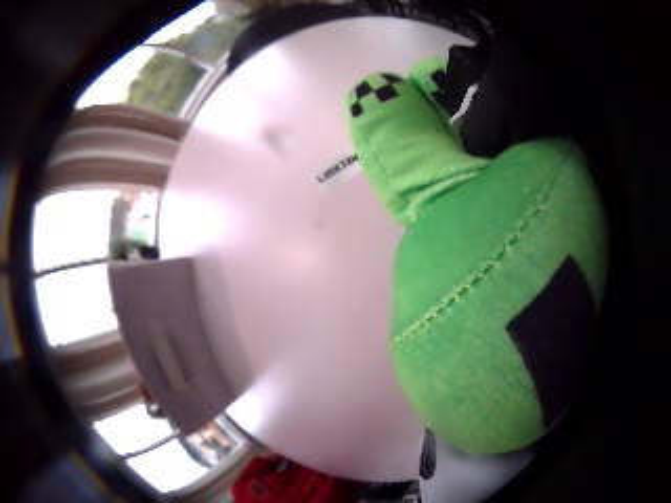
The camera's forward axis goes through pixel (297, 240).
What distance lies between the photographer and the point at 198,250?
0.910 feet

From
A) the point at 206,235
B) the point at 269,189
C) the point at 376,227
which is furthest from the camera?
the point at 206,235

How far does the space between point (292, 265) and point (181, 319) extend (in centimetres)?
21.2

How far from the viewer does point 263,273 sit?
194 mm

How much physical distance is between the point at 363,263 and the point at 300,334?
10.6 cm

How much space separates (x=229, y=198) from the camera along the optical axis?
0.753 feet

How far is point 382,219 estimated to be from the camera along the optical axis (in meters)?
0.128

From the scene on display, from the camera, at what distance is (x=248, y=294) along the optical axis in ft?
0.682

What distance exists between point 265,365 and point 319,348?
0.341ft

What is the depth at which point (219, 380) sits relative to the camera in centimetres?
23.4

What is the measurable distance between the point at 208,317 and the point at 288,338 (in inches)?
6.86

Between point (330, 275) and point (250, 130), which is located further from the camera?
point (250, 130)

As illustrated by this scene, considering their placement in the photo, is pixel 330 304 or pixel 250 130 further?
pixel 250 130

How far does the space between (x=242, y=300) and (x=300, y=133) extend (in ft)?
0.762

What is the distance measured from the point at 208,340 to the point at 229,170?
30.0cm

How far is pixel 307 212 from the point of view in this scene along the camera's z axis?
16.5cm

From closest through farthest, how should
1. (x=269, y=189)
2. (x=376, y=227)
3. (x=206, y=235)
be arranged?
1. (x=376, y=227)
2. (x=269, y=189)
3. (x=206, y=235)

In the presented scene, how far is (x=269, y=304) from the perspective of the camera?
0.189m

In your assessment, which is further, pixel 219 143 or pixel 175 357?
pixel 219 143

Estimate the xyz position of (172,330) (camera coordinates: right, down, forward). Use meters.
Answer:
(-0.195, 0.140, 0.191)

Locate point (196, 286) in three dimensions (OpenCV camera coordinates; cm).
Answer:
(-17.6, 7.8, 24.6)

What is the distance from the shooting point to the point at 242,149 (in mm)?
220

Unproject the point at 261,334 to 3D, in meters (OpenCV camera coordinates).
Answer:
(-0.050, 0.126, 0.196)
